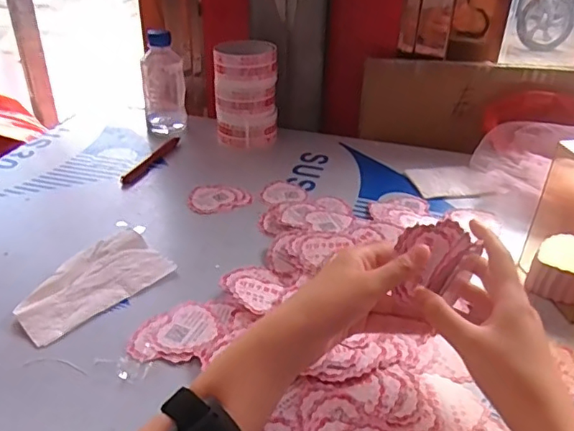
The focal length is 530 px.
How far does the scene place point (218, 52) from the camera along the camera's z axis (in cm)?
72.6

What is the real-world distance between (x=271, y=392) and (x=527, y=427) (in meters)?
0.156

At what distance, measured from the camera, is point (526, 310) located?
346 mm

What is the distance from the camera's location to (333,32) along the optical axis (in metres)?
0.775

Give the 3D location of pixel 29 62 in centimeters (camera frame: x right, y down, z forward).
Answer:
(-102.0, -60.3, 210.7)

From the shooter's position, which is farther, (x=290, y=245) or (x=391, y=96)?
(x=391, y=96)

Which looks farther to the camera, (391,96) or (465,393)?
(391,96)

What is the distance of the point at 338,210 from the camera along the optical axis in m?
0.624

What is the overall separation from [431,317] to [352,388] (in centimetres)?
9.1

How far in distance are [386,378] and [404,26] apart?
21.30 inches

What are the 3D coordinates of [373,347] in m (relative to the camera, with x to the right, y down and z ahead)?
(0.071, 0.110, 0.442)

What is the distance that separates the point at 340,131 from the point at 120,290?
0.470m

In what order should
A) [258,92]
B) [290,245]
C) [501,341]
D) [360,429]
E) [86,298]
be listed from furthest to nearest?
1. [258,92]
2. [290,245]
3. [86,298]
4. [360,429]
5. [501,341]

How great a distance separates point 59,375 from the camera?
0.417m

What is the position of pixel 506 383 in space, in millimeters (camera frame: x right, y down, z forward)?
(134, 103, 326)

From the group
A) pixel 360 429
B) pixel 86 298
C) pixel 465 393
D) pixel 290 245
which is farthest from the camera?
pixel 290 245

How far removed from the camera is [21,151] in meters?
0.743

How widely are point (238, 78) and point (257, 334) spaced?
1.508 feet

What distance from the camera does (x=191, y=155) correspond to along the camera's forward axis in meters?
0.769

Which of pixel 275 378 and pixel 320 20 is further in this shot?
pixel 320 20

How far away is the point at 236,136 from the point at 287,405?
454 millimetres

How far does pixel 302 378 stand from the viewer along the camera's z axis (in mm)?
409

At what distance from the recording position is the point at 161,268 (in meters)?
0.523
